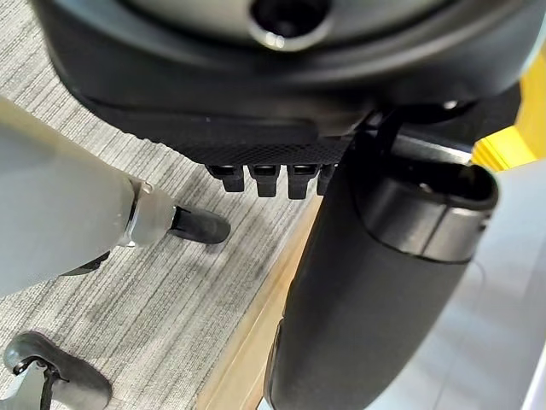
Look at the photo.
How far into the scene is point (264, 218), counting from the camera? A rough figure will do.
0.56 m
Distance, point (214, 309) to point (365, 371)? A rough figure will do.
0.51 m
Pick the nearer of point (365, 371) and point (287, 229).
point (365, 371)
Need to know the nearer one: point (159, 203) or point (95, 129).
point (159, 203)
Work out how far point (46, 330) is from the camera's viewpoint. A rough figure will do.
0.45 m
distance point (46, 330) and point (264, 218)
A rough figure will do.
0.44 m
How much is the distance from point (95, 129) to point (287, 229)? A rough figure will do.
0.42 m
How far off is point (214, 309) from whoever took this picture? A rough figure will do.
0.53 m
